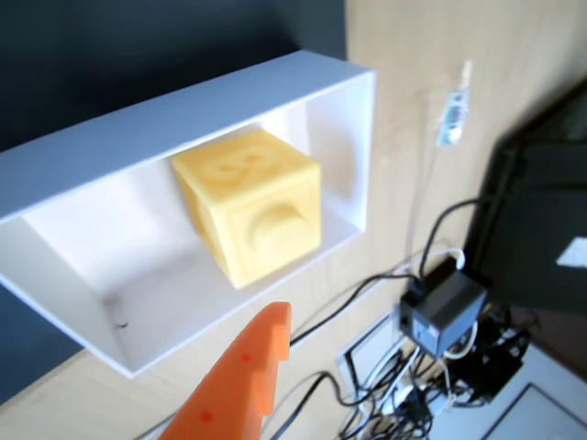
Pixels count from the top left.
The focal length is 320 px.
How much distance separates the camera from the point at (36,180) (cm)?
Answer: 9.9 centimetres
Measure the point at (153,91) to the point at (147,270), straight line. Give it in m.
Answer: 0.095 metres
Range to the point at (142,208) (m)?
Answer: 0.158 metres
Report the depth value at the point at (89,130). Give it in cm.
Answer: 12.0 centimetres
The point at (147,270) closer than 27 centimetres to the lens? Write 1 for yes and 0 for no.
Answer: 1
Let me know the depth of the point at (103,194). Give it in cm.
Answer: 14.4 centimetres
